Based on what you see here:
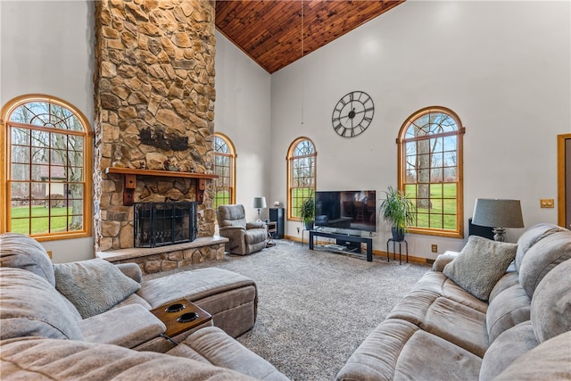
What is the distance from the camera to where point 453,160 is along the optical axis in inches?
169

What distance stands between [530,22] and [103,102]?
627cm

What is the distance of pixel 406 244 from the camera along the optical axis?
4.65 meters

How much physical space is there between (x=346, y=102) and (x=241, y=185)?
10.4ft

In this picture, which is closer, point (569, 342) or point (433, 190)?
point (569, 342)

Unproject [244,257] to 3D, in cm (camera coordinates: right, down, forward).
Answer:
(-77, 127, 488)

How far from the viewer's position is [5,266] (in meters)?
1.20

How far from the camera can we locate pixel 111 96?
391 centimetres

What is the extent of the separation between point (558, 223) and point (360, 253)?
2.81 meters

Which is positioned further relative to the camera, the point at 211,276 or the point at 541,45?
the point at 541,45

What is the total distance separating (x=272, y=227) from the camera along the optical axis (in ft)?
21.2

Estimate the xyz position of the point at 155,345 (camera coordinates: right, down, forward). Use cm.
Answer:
(-64, 76, 126)

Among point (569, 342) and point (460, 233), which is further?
point (460, 233)

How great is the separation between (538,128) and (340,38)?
397 cm

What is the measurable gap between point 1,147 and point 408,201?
249 inches

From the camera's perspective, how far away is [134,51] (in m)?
4.11

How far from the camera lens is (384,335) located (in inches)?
53.1

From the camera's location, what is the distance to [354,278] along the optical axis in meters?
3.67

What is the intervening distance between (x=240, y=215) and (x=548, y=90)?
5.45 metres

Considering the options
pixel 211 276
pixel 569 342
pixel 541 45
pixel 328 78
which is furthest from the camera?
pixel 328 78

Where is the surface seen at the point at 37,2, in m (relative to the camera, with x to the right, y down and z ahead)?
(-3.66, -2.77, 3.79)

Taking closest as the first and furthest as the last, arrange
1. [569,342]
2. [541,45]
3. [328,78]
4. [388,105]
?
[569,342], [541,45], [388,105], [328,78]

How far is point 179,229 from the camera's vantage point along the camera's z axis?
4.42 meters
